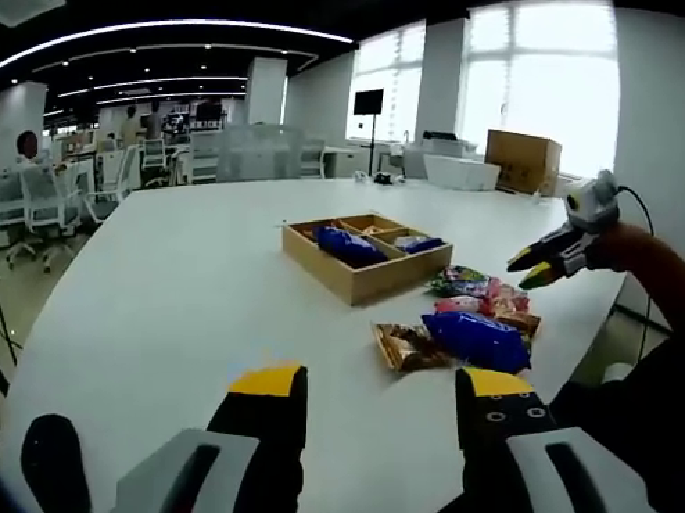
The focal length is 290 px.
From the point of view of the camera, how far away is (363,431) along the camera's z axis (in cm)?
19.1

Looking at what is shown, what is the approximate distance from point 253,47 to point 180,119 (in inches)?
91.79

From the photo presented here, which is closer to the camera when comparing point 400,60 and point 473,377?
point 473,377

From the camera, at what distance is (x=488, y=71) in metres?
2.22

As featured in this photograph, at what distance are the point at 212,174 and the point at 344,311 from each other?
2874 millimetres

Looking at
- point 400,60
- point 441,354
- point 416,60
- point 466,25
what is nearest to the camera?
point 441,354

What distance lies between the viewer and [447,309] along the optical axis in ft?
1.03

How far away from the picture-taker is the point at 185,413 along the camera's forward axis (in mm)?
184

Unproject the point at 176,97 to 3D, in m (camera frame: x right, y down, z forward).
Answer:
(-3.847, -3.391, 5.025)

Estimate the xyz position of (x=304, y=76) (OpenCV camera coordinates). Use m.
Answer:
(-0.961, -3.958, 5.577)

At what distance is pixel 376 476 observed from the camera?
0.507ft

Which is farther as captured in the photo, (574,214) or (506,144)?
(506,144)

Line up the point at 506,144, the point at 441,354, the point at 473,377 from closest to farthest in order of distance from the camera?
the point at 473,377 < the point at 441,354 < the point at 506,144

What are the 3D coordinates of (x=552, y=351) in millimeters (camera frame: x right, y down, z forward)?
(237, 117, 259)

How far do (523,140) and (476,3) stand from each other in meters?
2.07

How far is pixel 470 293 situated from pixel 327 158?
3.44m

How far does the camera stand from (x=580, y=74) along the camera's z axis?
1419 mm

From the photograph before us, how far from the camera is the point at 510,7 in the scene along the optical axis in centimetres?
171.5

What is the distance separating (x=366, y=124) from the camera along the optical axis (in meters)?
4.03

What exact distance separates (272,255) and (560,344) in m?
0.44

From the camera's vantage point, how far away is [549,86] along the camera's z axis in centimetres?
172.1

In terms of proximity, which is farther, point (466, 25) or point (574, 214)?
point (466, 25)

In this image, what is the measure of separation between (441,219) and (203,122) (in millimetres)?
6083
